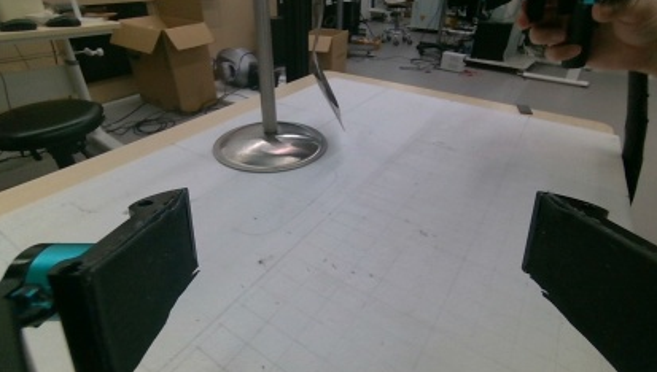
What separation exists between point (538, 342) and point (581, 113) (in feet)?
9.409

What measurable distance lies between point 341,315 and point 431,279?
3.13 inches

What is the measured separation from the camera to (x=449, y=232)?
31.6cm

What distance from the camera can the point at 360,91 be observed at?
2.264 feet

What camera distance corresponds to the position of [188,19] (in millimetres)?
2144

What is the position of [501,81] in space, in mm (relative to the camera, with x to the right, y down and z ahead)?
(1583, -952, 3144)

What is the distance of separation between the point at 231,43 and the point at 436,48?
221.2cm

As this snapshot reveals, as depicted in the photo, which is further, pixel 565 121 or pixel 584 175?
pixel 565 121

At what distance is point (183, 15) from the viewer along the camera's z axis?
214.9 centimetres

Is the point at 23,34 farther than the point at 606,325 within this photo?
Yes

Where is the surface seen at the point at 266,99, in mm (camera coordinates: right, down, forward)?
(-76, -106, 420)

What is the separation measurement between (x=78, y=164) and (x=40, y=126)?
2.644ft

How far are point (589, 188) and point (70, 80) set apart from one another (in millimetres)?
2118

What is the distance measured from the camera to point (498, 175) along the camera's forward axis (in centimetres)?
40.9

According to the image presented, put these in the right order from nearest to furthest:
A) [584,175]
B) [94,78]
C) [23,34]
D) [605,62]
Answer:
[605,62], [584,175], [23,34], [94,78]

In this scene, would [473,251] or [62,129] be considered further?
[62,129]

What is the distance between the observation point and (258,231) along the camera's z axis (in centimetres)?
31.0

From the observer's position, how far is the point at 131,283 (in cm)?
6.6

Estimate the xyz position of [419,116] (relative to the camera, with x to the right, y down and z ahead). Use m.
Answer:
(0.150, -0.115, 0.572)

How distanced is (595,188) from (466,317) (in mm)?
270

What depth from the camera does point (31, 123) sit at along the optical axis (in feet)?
3.319

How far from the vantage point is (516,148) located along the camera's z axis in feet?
1.557

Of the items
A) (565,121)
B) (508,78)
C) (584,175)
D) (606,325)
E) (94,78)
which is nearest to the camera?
(606,325)
